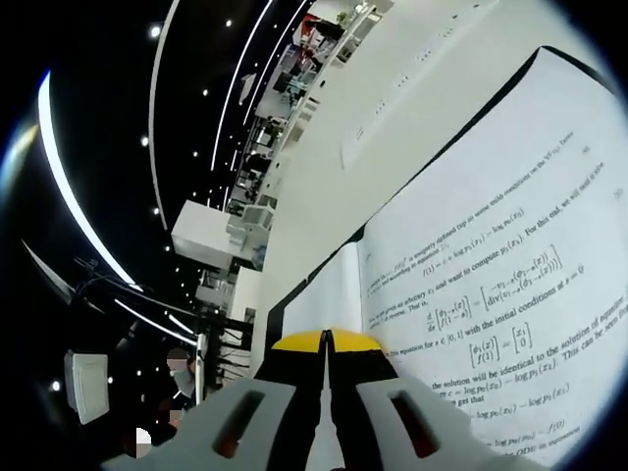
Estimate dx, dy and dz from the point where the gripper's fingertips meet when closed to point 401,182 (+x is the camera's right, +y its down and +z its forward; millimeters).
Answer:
(50, -101, 6)

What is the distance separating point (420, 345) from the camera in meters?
0.069

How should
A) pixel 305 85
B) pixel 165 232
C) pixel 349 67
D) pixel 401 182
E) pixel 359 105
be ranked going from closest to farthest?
pixel 401 182 → pixel 359 105 → pixel 349 67 → pixel 305 85 → pixel 165 232

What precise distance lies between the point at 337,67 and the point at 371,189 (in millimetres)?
2202

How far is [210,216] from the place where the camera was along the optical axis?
13.565 feet

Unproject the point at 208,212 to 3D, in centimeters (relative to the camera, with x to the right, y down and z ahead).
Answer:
(-258.7, -62.4, 416.3)

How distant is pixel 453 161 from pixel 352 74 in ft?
1.527

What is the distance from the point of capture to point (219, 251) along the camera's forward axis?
3915 millimetres

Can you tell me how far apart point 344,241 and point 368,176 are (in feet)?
0.209

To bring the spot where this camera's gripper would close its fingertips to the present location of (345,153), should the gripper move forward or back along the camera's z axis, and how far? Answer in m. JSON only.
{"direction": "forward", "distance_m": 0.123}

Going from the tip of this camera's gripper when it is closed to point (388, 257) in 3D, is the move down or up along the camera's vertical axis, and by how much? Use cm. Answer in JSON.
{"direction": "up", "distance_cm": 5.2}

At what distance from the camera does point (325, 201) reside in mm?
263

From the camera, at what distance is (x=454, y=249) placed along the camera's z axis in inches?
2.75

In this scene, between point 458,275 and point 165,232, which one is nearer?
point 458,275

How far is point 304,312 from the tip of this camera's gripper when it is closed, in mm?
84

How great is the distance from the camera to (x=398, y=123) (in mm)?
152

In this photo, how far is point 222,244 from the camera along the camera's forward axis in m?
3.941

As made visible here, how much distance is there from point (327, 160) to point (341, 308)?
25.6cm

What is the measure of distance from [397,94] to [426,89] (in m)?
0.049

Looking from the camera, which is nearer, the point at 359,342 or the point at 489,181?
the point at 489,181

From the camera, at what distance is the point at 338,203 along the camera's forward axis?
22.4 centimetres

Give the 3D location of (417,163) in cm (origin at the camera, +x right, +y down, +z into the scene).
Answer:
(6.2, -5.0, 11.9)

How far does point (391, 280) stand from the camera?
0.098 meters

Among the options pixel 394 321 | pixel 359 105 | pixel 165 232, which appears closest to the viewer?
pixel 394 321

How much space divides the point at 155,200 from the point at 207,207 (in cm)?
144.0

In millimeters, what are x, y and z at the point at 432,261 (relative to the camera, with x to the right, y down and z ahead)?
(46, 9, 78)
